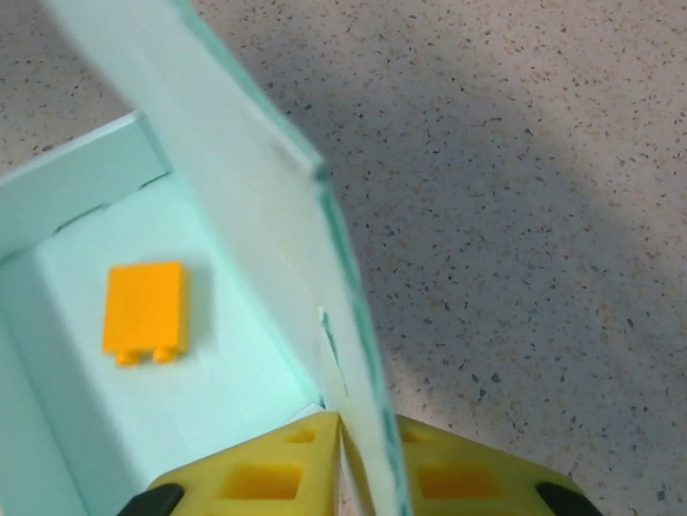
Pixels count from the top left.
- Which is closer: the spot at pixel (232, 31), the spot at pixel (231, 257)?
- the spot at pixel (231, 257)
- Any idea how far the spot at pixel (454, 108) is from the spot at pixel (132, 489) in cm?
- 24 centimeters
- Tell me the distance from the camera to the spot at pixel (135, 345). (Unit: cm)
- 19 centimeters
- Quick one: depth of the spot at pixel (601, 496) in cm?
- 18 centimeters
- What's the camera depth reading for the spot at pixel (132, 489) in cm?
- 19 centimeters
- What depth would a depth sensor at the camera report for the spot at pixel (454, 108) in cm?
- 25 centimeters
